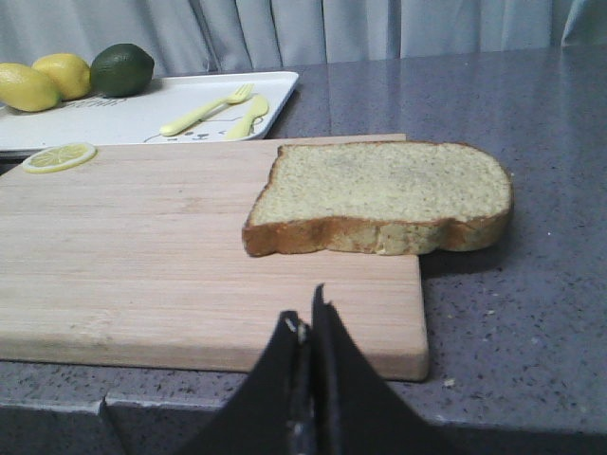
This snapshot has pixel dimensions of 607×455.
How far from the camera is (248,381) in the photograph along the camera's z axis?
0.08 metres

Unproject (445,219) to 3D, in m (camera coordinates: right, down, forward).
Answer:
(0.071, 0.001, 0.229)

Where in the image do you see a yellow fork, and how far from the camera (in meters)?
(207,108), 0.519 meters

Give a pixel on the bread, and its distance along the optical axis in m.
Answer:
[379,194], 0.257 m

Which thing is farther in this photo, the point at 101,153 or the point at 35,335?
the point at 101,153

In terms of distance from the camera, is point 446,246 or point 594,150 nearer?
point 446,246

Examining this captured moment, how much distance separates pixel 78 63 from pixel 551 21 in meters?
0.66

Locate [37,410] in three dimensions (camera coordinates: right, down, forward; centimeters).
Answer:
(-11.1, 8.2, 19.9)

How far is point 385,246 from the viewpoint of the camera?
23.5 centimetres

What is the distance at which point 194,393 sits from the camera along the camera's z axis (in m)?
0.19

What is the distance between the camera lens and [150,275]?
9.58 inches

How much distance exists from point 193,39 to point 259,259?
59.6 centimetres

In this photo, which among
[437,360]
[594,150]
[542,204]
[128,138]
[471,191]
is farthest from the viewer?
[128,138]

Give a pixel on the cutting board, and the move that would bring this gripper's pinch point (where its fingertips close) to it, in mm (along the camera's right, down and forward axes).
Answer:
[143,266], offset (-87, -5, 134)

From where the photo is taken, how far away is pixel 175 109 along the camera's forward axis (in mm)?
568

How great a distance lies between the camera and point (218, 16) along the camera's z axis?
2.358 feet

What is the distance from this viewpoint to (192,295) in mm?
226

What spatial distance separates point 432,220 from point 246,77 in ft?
1.58

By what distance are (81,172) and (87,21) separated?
0.50 meters

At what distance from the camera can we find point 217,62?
0.76 m
